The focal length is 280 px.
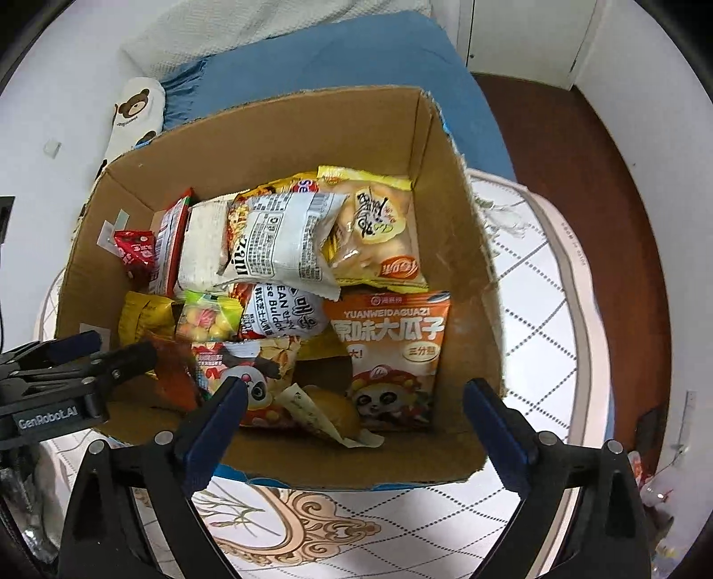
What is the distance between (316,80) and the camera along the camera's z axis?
2.231 feet

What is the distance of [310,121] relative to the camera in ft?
0.618

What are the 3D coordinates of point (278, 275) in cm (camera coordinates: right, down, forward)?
(-4.6, -1.6, 16.1)

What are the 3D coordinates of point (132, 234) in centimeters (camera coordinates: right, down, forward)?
(-25.1, -7.7, 22.9)

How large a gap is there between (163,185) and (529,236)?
1.307 ft

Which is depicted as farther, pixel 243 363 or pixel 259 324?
pixel 259 324

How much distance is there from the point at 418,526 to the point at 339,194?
1.013 ft

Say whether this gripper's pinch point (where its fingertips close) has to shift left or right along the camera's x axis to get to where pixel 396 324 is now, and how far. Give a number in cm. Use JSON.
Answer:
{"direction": "right", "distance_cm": 2.5}

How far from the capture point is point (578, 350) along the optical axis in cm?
19.0

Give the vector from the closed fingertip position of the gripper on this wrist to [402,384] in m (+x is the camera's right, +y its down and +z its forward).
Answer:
(0.031, 0.018, 0.046)

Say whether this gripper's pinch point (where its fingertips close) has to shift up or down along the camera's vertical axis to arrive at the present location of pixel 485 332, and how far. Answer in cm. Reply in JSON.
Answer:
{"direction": "up", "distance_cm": 2.2}

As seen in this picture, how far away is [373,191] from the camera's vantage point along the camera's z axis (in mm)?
212

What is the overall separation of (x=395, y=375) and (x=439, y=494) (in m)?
0.139

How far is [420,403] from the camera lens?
0.603 ft

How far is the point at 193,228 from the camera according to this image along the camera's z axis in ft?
0.743

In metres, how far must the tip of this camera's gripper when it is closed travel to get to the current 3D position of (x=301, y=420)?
0.053

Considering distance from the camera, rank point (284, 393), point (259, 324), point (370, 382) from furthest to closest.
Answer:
point (259, 324), point (370, 382), point (284, 393)

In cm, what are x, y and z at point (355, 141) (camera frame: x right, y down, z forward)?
(0.1, -14.1, 21.1)

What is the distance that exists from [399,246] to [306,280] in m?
0.077

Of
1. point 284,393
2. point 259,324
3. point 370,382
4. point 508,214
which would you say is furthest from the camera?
point 508,214

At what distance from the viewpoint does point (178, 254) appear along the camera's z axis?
227 millimetres

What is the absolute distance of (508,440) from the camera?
70 mm

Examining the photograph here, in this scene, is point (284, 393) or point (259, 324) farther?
point (259, 324)

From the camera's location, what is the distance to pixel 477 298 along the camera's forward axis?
0.135 meters

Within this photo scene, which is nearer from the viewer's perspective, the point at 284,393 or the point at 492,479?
the point at 284,393

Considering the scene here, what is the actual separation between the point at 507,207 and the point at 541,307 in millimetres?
119
